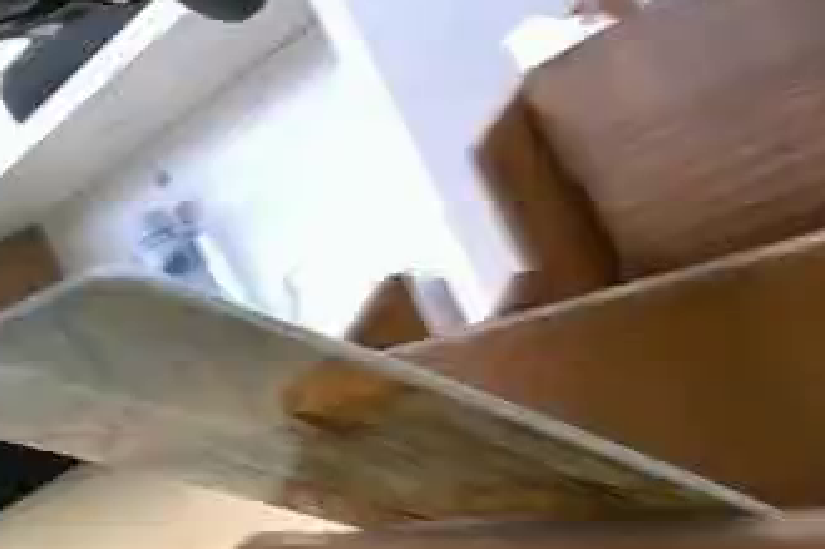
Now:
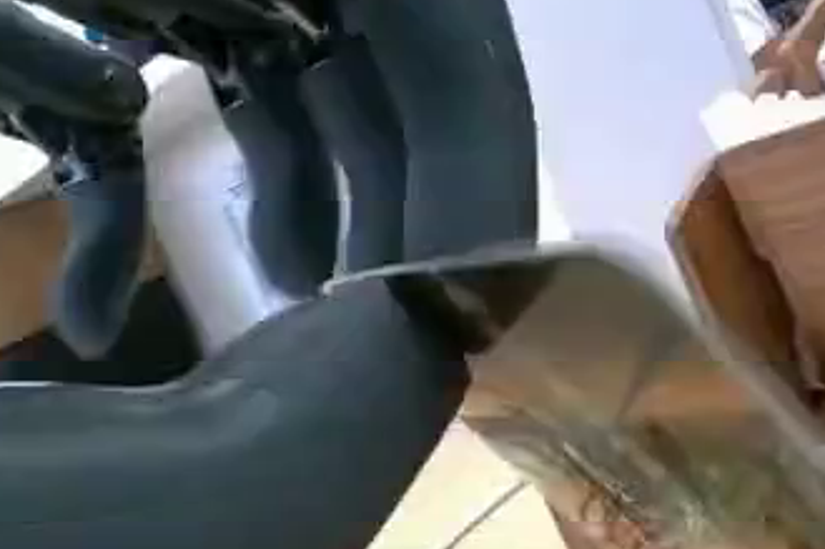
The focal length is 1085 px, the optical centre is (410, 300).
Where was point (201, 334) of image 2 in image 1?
hidden
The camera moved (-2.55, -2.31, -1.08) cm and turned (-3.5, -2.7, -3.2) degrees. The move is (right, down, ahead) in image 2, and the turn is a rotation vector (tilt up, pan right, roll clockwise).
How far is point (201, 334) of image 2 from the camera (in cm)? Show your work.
In image 1: hidden, so can't triangulate
Estimated depth ≈ 108.1 cm
